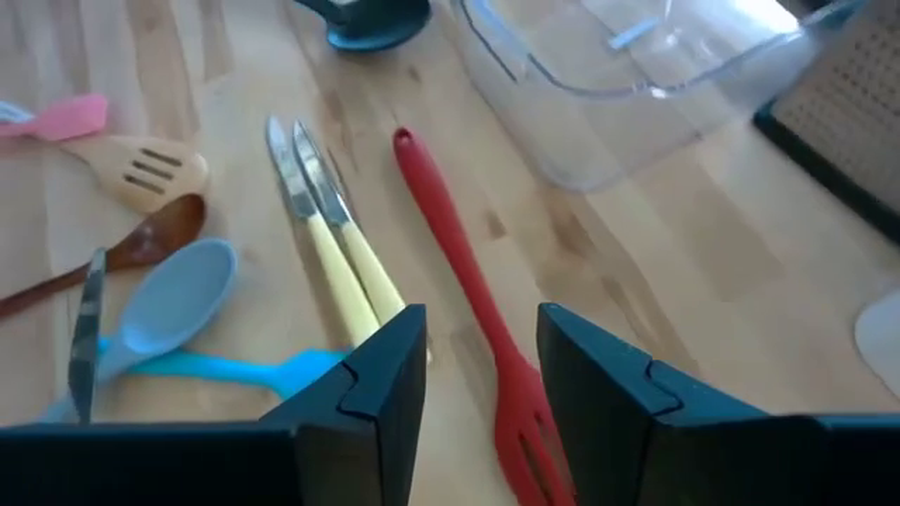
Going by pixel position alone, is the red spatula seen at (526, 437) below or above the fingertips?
Below
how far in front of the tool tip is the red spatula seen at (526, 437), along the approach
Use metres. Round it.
Approximately 0.09 m
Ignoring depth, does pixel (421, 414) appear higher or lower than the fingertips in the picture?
Lower
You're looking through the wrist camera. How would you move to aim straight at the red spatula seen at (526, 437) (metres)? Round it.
Right by 0.03 m / down by 0.12 m
